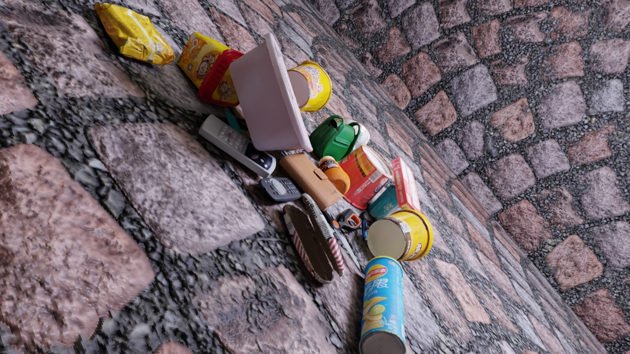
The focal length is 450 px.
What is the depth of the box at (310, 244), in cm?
75.8
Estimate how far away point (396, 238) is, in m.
0.930
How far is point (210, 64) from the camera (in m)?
0.842
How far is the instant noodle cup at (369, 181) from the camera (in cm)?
111.2
